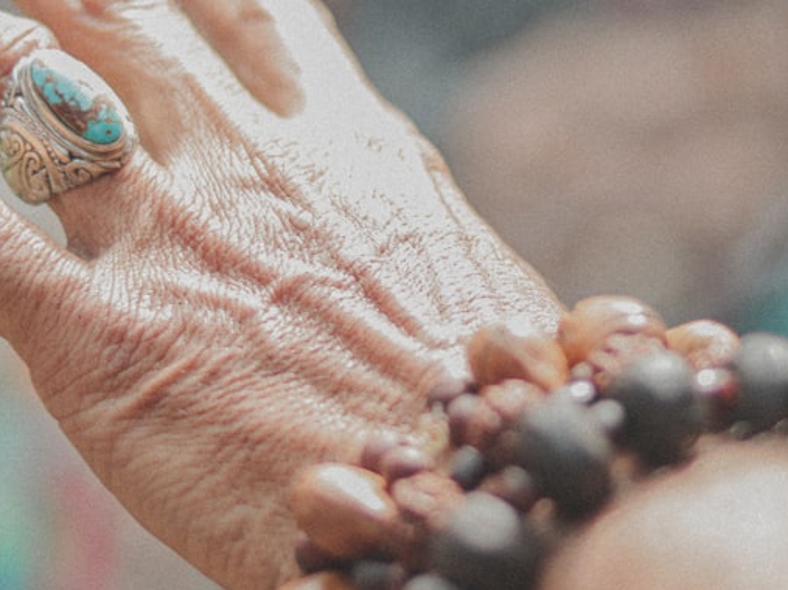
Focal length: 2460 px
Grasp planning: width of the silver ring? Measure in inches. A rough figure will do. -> 1 in
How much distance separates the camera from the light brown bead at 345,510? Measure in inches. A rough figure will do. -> 15 in
